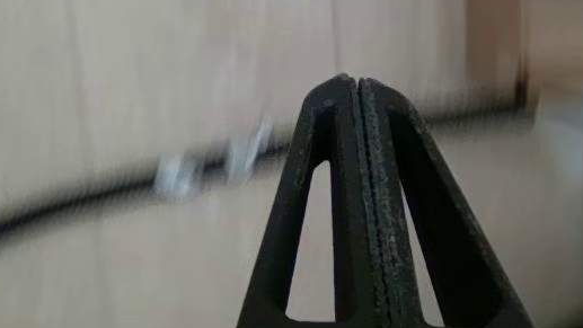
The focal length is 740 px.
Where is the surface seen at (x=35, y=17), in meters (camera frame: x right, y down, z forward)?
(-0.200, -0.114, 0.563)

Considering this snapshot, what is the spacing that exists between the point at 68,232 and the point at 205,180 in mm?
124

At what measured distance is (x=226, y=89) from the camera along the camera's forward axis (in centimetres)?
58.4

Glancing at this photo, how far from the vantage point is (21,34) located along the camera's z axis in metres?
0.565

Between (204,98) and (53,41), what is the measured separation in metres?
0.126

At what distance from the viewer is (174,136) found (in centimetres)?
59.1

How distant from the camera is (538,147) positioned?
60.2 centimetres

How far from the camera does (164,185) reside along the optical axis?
1.908ft

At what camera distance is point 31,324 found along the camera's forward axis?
62.4 cm

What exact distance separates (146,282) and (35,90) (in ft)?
0.596

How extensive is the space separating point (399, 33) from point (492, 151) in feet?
0.409

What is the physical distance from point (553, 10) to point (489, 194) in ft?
0.514

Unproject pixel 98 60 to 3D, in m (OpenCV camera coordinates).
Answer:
(-0.153, -0.082, 0.574)

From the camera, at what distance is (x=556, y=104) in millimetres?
592

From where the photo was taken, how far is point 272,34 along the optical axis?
575 millimetres

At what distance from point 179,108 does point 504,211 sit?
0.282 metres

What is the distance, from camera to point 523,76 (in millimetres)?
492

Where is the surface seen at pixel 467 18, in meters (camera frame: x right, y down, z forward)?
(0.139, -0.116, 0.578)
